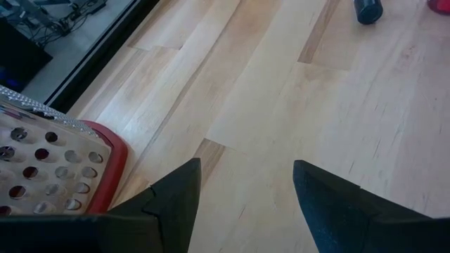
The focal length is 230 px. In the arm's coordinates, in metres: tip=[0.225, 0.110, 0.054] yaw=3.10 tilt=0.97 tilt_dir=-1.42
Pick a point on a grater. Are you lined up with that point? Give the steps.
Grater: at (48, 165)
Where the gripper would land, going straight down: (265, 200)
Offset right in the picture ≈ -0.137 m
Offset up in the picture ≈ 0.019 m
Picture right, in the arm's axes = (cos(yaw), sin(yaw)) = (cos(3.10), sin(3.10)) = (-0.999, 0.042)
Picture up, in the arm's axes = (-sin(yaw), cos(yaw)) = (-0.042, -0.999)
Move = offset right × picture right + offset up × picture up = -0.137 × (-0.999, 0.042) + 0.019 × (-0.042, -0.999) = (0.136, -0.025) m
Target = tip + move = (0.225, 0.110) + (0.136, -0.025) = (0.361, 0.085) m
Length of the move = √(0.136² + (-0.025)²) = 0.138 m
Lined up (within 0.02 m)? 0.138 ≥ 0.02, so no
